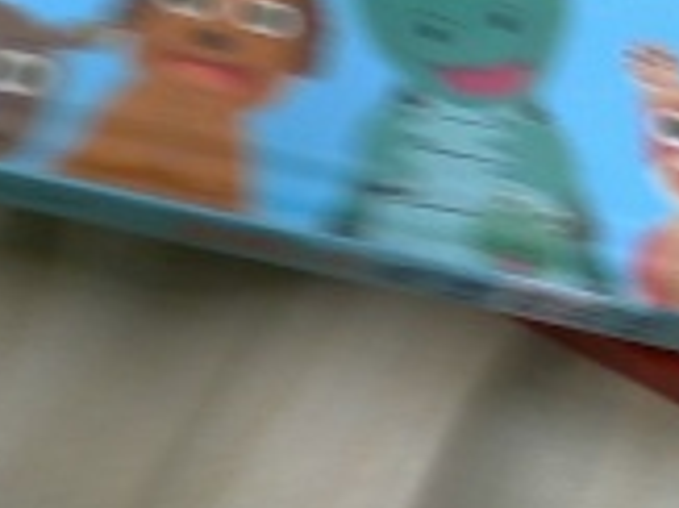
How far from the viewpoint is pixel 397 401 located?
141 millimetres

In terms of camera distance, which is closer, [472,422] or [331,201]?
[331,201]

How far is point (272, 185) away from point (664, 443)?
0.080 metres

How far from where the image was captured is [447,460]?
13.9 centimetres

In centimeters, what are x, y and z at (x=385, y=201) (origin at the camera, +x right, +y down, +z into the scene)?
(0.5, -0.6, 10.7)

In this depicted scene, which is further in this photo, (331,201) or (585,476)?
(585,476)

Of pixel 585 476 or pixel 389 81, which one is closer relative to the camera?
pixel 389 81

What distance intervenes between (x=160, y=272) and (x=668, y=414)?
3.29 inches

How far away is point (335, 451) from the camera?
0.137 m

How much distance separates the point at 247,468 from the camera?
0.440 ft

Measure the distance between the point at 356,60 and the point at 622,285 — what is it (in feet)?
0.142

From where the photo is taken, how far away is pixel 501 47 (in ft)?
0.405

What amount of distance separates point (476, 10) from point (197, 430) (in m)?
0.073

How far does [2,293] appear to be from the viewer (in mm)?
138

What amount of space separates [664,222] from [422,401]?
1.86 inches

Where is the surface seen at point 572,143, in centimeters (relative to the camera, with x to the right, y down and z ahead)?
(2.9, -1.4, 11.7)

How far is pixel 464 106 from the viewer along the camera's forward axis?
0.384ft

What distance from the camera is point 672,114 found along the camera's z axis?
123mm

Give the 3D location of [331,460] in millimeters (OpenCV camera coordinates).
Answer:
(-1, 31, 136)

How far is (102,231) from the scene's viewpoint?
0.472ft

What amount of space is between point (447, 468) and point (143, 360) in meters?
0.049
